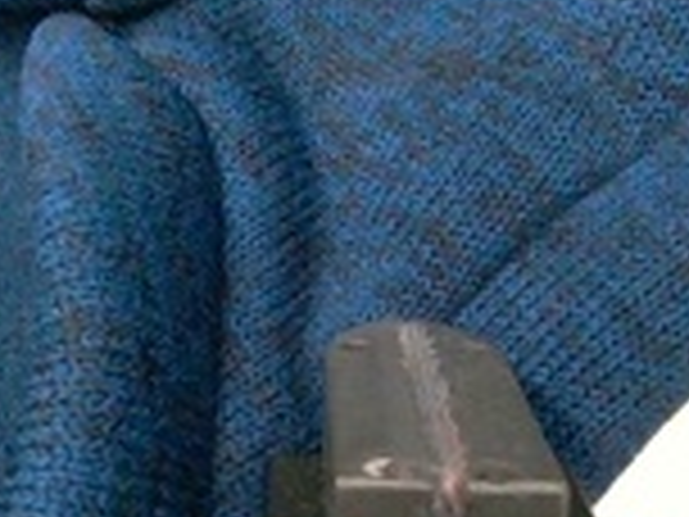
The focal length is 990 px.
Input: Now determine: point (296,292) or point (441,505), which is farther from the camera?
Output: Point (296,292).
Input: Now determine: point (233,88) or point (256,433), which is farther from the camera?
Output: Point (233,88).
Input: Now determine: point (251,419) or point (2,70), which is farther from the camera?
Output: Point (2,70).
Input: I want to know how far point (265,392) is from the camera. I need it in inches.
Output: 3.8 in.
